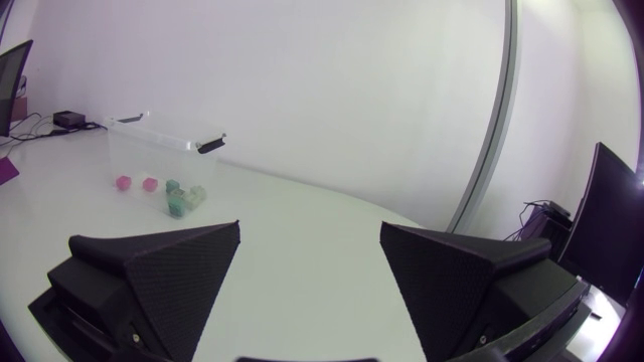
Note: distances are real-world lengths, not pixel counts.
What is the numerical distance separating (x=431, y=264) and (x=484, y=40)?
1.054 m

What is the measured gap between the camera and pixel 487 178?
1.791 feet

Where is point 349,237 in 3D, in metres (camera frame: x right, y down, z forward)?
(0.090, 0.167, 0.538)

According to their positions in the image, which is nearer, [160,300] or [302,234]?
[160,300]

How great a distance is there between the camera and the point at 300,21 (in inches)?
25.65

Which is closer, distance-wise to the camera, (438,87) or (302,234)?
(302,234)

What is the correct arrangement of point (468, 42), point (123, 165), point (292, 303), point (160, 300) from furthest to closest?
point (468, 42) > point (123, 165) > point (292, 303) > point (160, 300)

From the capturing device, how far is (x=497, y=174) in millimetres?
827

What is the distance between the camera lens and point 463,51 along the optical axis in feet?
2.177

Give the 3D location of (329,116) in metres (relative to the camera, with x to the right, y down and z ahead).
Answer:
(0.056, -0.180, 0.757)

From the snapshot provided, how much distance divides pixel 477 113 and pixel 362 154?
530 millimetres

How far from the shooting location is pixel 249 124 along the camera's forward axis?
0.764m

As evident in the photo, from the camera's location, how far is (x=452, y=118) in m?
0.750

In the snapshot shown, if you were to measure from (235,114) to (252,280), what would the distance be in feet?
1.922

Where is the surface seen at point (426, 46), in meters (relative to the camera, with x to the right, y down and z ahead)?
(0.409, -0.444, 0.668)

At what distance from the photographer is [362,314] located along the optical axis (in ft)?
1.031

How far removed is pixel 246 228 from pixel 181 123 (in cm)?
31.6

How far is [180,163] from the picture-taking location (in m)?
0.365

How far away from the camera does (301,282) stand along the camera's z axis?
36.2cm

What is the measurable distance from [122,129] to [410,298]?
1.697 feet

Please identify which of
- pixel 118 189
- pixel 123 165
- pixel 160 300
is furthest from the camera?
pixel 118 189

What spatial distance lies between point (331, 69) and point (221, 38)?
40.5cm
